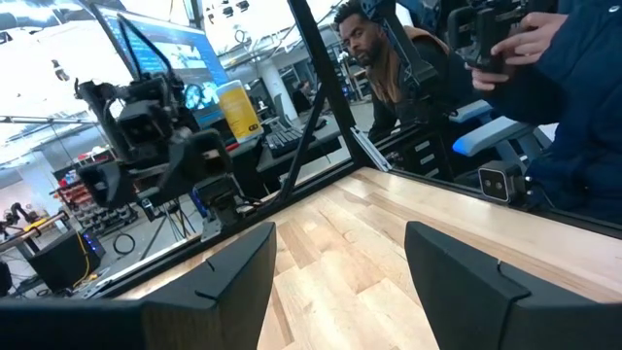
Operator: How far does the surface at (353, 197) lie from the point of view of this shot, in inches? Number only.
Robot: 26.2
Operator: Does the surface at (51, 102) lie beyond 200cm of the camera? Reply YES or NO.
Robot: YES
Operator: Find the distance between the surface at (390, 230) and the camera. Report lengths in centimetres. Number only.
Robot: 48.2
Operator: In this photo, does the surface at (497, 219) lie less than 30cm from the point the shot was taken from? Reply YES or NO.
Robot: NO
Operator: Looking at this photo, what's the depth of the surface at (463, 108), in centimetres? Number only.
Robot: 80.1
